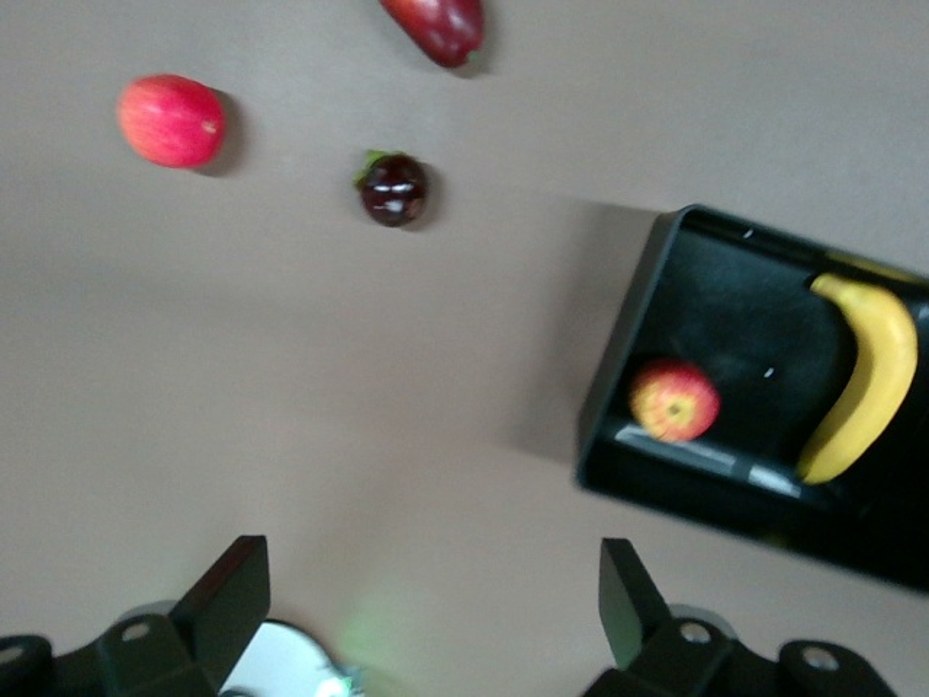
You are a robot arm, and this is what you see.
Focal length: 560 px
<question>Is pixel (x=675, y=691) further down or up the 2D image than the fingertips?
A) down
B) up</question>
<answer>A</answer>
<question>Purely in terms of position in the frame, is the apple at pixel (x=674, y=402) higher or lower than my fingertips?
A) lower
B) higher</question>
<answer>B</answer>
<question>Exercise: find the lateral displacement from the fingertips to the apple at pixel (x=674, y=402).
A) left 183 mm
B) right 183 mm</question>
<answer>B</answer>
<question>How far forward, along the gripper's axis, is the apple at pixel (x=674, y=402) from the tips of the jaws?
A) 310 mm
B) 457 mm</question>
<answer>A</answer>
